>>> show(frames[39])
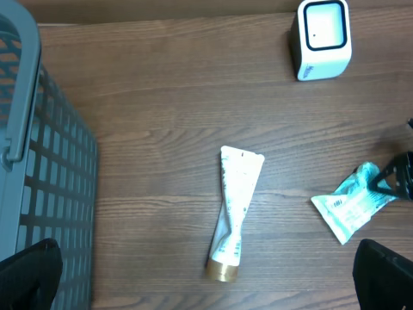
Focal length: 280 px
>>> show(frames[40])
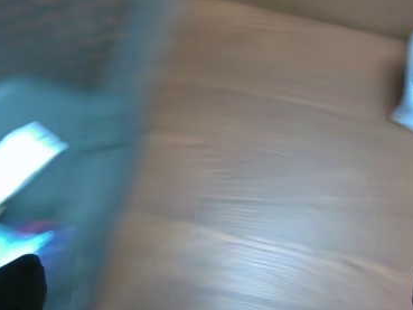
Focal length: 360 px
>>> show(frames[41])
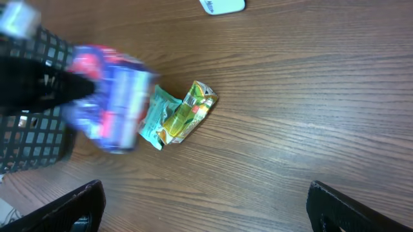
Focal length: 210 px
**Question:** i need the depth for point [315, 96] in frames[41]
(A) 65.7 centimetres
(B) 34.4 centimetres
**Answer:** (B)

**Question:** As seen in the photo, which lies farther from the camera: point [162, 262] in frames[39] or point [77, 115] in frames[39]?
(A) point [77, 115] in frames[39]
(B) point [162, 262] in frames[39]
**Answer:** (B)

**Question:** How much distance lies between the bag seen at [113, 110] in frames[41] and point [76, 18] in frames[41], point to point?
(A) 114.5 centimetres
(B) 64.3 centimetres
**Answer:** (B)

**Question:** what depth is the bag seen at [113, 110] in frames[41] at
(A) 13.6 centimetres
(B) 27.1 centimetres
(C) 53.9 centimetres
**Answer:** (B)

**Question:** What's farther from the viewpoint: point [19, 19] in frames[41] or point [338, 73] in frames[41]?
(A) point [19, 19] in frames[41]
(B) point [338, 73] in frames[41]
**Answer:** (B)

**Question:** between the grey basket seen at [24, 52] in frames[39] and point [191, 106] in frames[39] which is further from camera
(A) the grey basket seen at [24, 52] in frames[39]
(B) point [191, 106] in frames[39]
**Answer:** (B)

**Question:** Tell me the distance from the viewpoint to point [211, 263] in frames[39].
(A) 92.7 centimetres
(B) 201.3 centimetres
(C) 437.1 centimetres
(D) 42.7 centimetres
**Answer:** (D)

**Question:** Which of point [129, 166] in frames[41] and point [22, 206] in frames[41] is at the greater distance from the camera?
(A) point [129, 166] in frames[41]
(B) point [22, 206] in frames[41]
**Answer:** (B)

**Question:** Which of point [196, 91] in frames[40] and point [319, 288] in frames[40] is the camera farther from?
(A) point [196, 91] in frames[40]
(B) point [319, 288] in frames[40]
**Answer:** (A)

